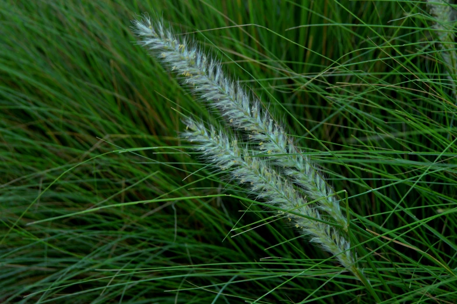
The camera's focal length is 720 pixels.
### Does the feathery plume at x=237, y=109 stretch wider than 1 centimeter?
Yep

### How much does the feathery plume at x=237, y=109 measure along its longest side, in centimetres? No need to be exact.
17 centimeters

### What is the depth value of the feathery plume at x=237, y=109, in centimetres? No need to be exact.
42 centimeters

